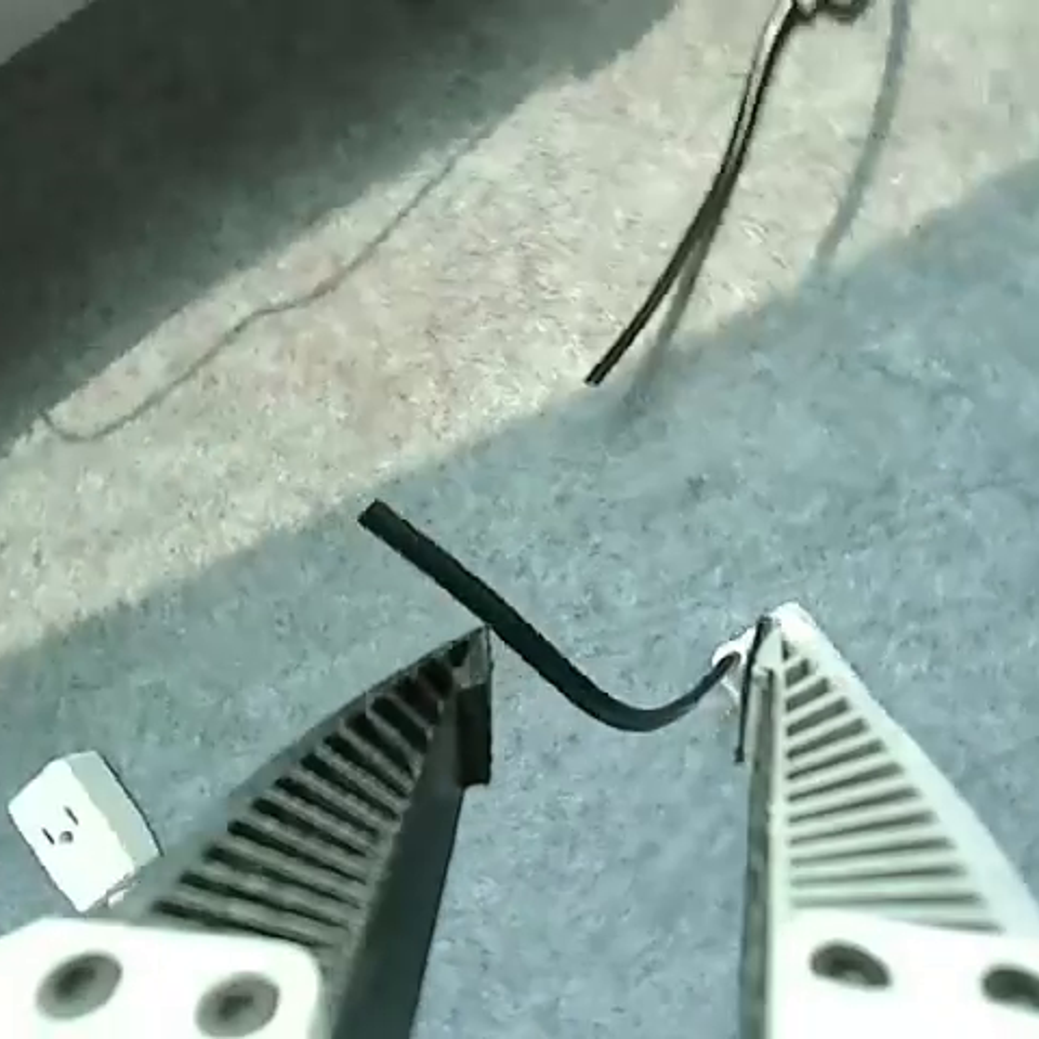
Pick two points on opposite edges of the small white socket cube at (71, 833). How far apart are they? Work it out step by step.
Real span ≈ 3.8 cm
Edges: (38, 857), (126, 795)
Span in pixels = √((126 − 38)² + (857 − 795)²) = 108 px
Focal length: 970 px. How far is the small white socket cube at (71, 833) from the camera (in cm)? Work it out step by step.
Distance from the camera = focal length × real span / span in pixels = 970 × 3.8 / 108 = 34.1 cm
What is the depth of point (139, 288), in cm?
35.5
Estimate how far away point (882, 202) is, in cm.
28.7
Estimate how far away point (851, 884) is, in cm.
8.4
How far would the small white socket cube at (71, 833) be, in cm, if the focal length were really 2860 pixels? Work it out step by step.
Distance from the camera = focal length × real span / span in pixels = 2860 × 3.8 / 108 = 100.6 cm
